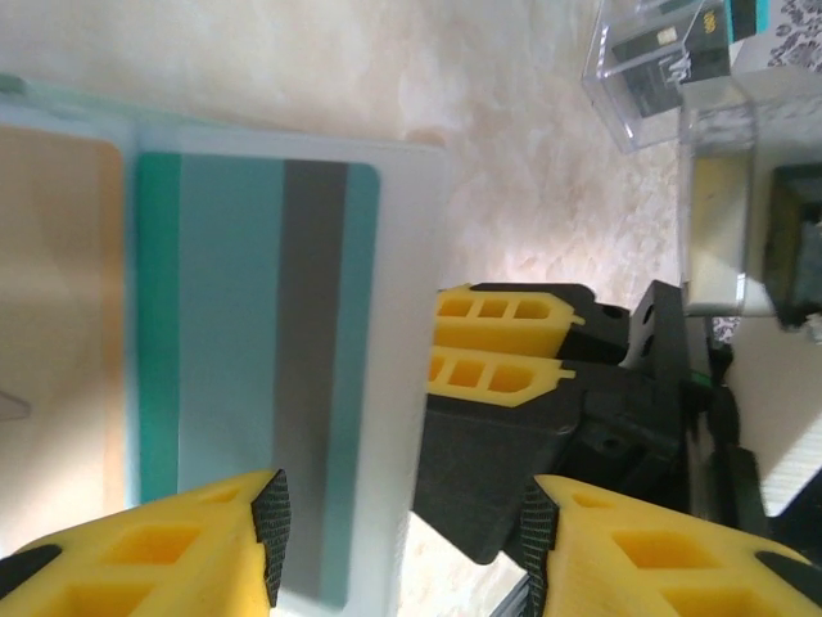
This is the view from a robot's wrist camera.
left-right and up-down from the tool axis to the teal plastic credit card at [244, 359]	left 3.3cm, up 1.9cm
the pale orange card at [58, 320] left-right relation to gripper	left
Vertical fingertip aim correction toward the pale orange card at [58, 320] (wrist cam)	up
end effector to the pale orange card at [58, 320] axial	1.4cm
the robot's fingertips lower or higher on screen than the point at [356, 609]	higher
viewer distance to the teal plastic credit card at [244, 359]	10.1cm
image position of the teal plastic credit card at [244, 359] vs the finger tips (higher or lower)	higher
